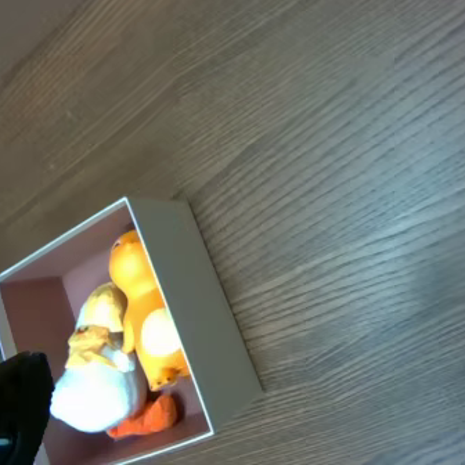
Operator: Is the fingertip distance to the orange toy animal at pixel (148, 327) shorter than 70 centimeters?
A) Yes
B) No
Robot: A
